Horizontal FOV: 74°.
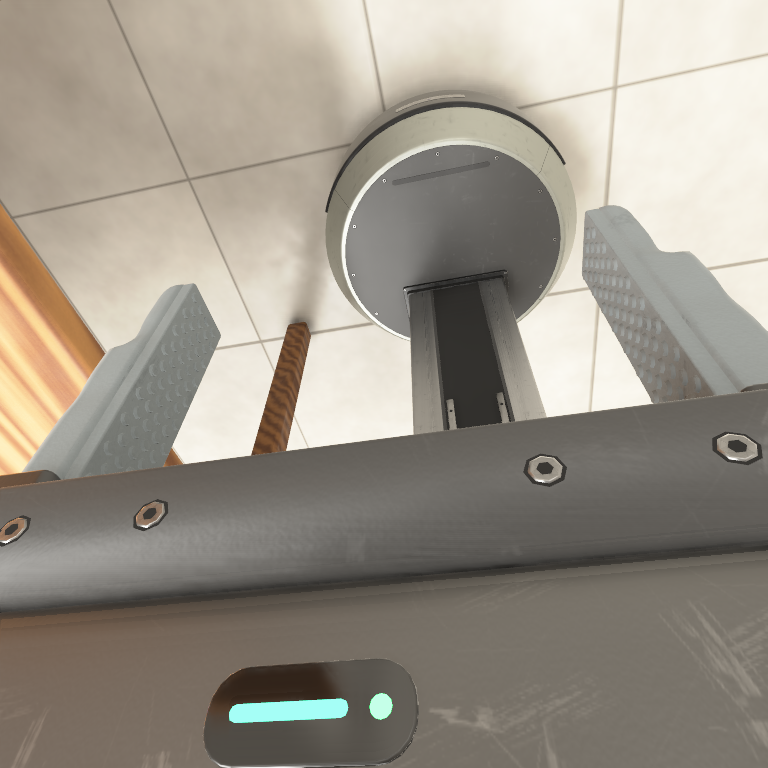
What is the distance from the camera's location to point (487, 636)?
4.6 centimetres

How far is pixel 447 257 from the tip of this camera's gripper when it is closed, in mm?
990

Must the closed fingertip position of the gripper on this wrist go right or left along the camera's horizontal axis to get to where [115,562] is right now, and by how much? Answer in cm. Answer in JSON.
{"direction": "left", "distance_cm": 3.3}

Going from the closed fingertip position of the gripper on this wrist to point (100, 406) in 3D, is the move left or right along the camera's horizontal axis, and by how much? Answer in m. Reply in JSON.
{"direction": "left", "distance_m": 0.062}

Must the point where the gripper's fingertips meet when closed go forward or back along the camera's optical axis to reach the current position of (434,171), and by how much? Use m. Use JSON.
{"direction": "forward", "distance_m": 0.833}

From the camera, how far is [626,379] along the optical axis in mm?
1643

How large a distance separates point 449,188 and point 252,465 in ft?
3.360

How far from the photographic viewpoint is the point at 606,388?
5.477 ft

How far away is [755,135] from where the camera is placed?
1.164 meters

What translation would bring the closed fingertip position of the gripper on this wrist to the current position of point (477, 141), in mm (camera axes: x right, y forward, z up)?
(173, 798, 419)

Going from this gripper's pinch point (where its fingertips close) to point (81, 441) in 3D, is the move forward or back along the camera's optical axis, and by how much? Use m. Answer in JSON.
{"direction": "back", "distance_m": 0.047}

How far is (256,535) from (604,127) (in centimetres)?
135.4

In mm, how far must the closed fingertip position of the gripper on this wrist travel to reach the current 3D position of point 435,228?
959

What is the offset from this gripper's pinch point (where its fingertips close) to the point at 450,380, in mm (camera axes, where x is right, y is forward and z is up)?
(116, 744, -25)

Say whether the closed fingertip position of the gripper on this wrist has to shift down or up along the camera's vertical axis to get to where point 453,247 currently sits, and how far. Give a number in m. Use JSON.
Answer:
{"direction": "up", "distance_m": 0.259}

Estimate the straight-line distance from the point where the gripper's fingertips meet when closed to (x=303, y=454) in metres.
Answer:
0.090

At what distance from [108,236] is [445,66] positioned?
94.7cm

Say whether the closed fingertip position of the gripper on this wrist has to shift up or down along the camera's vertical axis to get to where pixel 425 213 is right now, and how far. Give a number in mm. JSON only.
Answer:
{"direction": "up", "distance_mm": 316}

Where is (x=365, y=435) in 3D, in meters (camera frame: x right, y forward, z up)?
(-0.067, 1.836, -0.185)

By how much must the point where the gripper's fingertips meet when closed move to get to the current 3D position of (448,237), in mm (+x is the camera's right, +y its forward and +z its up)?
(135, 920, 276)
